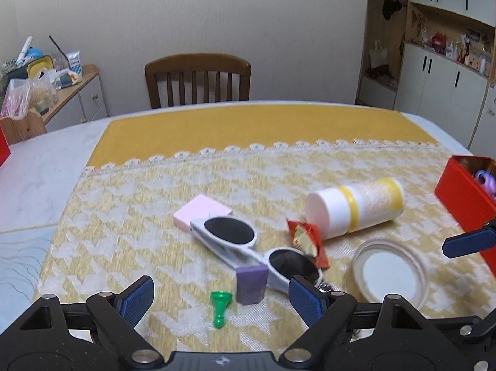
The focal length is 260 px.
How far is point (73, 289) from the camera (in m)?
0.197
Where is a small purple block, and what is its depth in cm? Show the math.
Position in the image: (250, 280)
Edge pixels: (236, 284), (266, 284)
Size in pixels = 266 - 236 = 30 px
Actual size ≈ 2.1 cm
Distance from the camera = focal length × actual size / size in pixels = 260 × 2.1 / 30 = 18.2 cm
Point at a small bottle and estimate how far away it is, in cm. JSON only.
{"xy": [345, 209], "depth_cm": 20.4}
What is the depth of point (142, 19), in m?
0.790
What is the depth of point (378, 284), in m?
0.170
